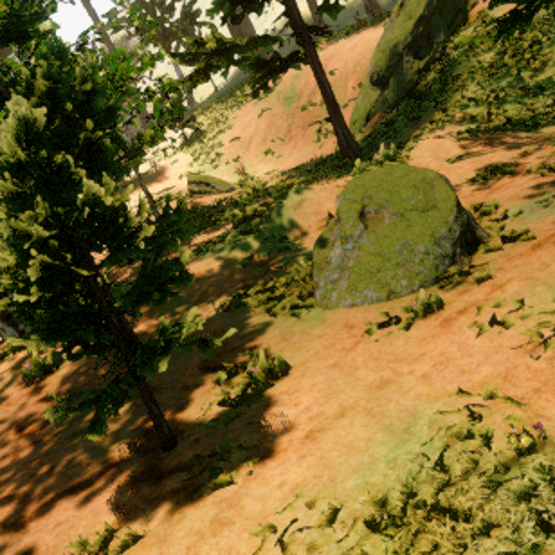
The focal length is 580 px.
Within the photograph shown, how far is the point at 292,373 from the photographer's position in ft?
22.5

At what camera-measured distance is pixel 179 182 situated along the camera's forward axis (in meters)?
27.7

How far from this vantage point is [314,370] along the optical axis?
6.72m

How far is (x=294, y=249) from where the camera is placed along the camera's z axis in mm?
11574

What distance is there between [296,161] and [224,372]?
18.8 meters

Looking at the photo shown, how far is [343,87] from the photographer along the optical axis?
24878 millimetres

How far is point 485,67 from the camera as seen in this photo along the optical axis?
16469 millimetres

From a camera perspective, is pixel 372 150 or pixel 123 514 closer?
pixel 123 514

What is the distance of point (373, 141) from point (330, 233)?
37.5 ft

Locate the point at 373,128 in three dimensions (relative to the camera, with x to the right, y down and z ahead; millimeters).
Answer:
(3766, -5734, 21653)

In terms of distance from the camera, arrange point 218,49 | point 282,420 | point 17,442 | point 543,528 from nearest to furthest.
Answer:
point 543,528 < point 282,420 < point 17,442 < point 218,49

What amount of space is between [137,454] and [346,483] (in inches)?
110

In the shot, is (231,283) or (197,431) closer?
(197,431)

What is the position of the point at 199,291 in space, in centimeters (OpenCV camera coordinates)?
(-145, 24, 1130)

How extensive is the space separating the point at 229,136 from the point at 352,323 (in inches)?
885

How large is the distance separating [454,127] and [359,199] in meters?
7.32

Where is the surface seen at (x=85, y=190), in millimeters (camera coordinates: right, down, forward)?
(-1648, -775, 5194)

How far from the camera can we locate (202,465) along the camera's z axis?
18.9 feet

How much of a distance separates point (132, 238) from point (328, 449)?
9.05 feet

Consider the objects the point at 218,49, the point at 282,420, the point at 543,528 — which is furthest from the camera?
the point at 218,49

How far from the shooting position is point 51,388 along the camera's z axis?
9885 millimetres

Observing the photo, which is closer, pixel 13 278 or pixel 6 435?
pixel 13 278

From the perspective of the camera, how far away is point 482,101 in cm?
1547
